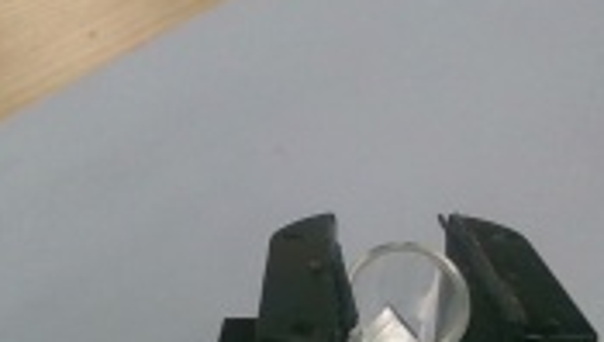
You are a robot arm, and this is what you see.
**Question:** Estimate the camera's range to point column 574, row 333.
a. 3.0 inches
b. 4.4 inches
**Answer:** a

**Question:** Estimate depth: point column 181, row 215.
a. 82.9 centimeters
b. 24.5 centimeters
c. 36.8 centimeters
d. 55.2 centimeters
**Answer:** b

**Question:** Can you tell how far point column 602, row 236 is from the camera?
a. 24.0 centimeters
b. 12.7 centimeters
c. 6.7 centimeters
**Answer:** a

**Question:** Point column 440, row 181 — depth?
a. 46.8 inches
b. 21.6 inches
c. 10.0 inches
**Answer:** c

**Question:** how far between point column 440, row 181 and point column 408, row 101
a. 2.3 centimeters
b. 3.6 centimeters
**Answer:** b

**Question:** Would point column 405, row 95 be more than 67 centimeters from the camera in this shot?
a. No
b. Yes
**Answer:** a

